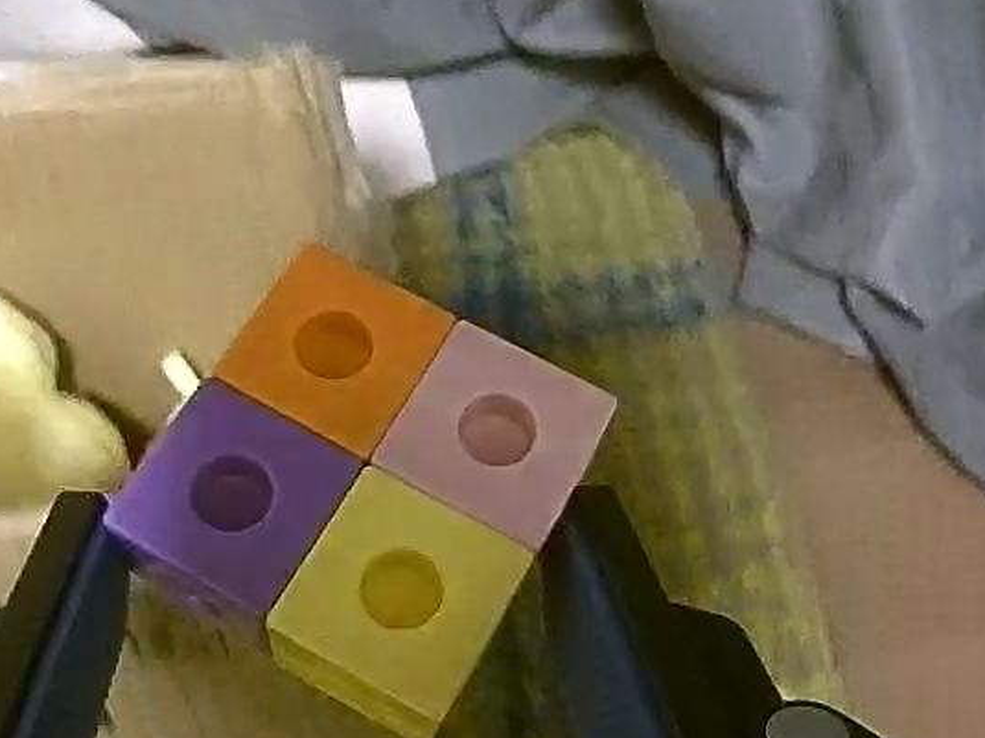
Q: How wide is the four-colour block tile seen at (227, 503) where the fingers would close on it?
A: 0.8 in.
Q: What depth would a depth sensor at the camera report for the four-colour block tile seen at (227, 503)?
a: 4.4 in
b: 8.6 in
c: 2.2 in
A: a
